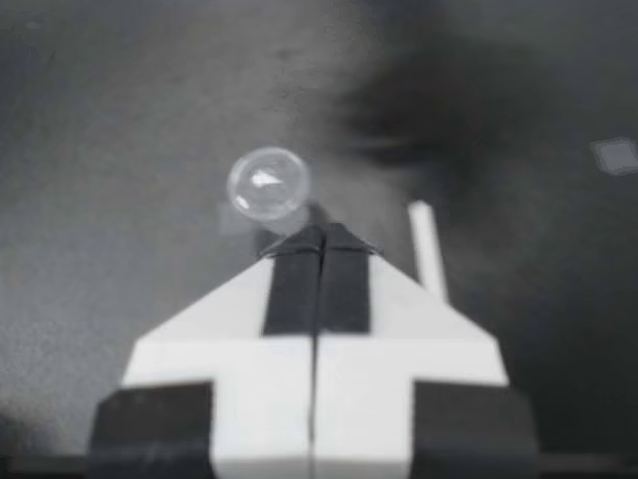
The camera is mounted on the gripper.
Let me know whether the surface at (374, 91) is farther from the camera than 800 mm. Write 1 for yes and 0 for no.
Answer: 0
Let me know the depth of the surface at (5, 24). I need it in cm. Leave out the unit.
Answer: 51.8
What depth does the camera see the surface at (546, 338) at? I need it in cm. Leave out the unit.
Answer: 31.8
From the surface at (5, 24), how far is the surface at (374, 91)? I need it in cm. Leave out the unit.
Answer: 31.3
